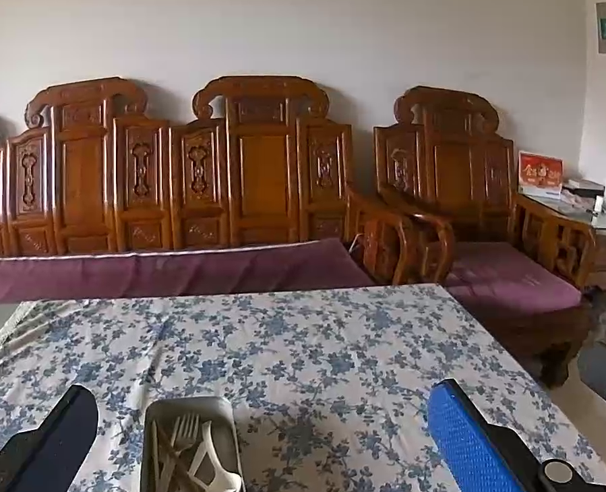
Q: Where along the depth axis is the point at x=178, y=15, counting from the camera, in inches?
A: around 54.4 inches
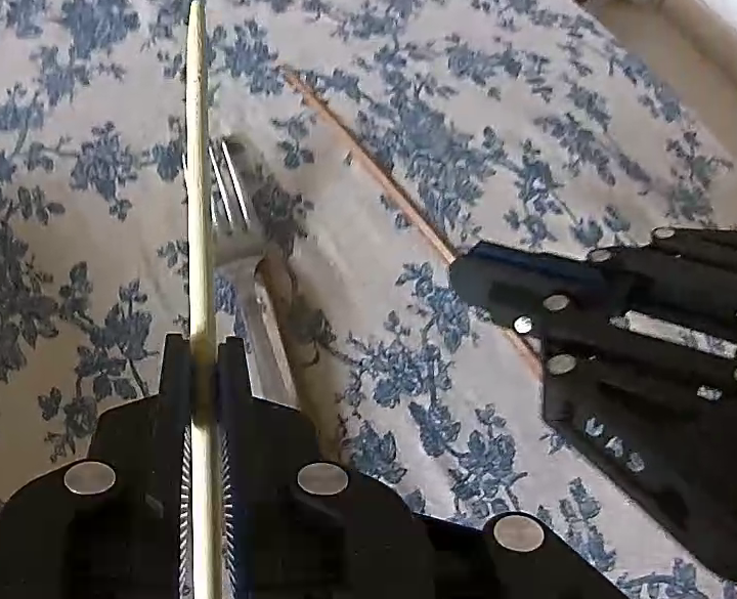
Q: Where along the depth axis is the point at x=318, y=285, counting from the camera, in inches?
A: around 10.5 inches
